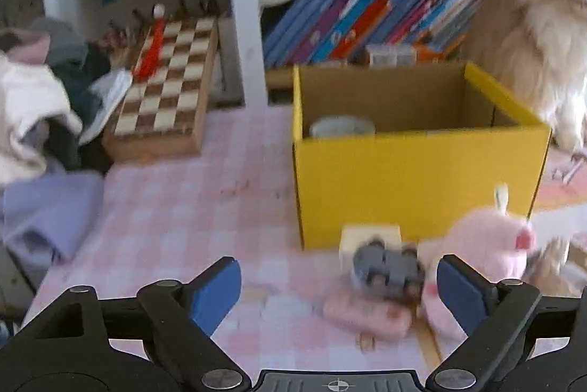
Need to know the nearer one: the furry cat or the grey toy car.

grey toy car

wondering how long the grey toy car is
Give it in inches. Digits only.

2.2

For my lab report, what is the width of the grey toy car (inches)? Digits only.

1.6

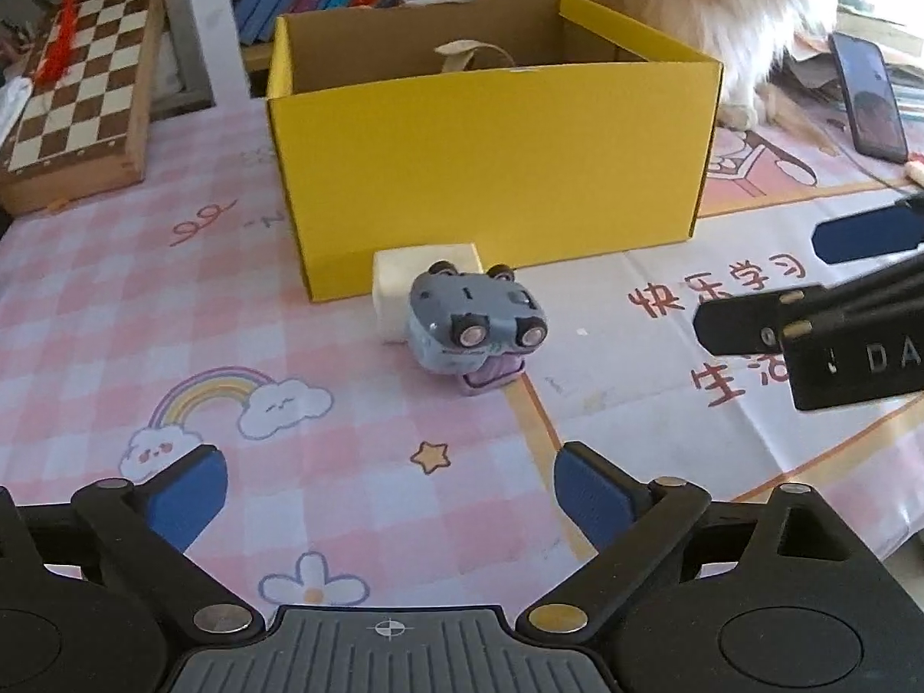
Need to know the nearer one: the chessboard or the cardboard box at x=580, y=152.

cardboard box

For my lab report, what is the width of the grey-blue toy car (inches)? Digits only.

2.3

